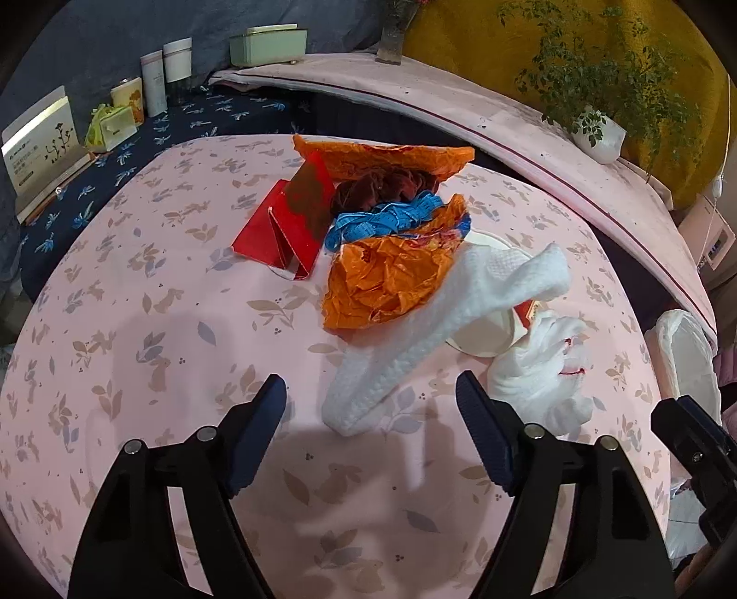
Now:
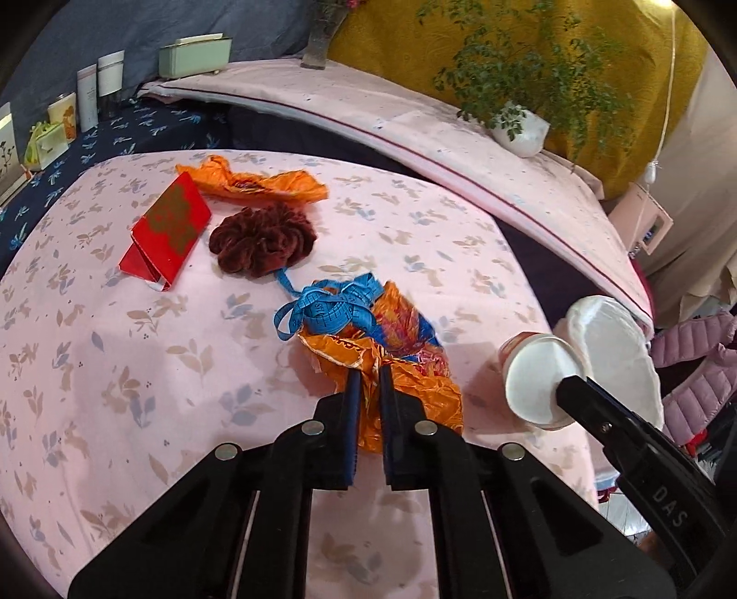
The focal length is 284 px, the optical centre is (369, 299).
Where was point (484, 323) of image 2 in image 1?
[600, 330]
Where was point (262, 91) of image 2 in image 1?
[354, 81]
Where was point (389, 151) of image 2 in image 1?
[494, 151]
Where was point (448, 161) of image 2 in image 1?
[551, 166]
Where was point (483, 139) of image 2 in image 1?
[567, 143]
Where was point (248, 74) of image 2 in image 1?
[329, 65]
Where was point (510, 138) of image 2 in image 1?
[591, 144]
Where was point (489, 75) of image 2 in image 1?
[572, 79]
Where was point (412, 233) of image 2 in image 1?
[533, 237]
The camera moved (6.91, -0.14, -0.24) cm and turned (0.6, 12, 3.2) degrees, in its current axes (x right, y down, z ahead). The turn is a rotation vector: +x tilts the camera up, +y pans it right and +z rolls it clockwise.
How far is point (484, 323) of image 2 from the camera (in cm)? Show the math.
Same point in image 1: (600, 330)
Lens distortion: too large to triangulate
Depth ≈ 24.8 cm
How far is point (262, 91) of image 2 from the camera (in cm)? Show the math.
Same point in image 1: (354, 81)
Lens distortion: too large to triangulate
Depth ≈ 40.7 cm
